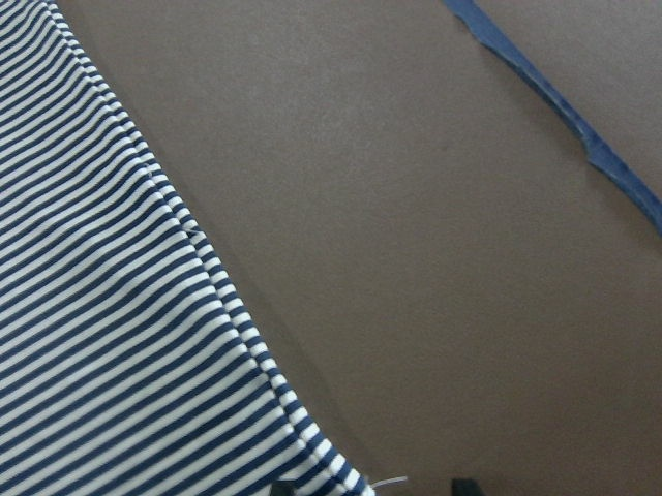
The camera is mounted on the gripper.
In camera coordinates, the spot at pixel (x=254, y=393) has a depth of 0.164 metres.
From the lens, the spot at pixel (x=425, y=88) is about 0.191 metres away.
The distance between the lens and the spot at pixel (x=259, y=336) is 0.171 metres.
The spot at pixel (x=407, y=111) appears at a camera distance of 0.189 metres.
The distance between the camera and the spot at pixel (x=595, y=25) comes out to 0.188 metres.
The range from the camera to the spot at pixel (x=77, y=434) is 0.169 metres.
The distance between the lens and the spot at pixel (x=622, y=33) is 0.186 metres.
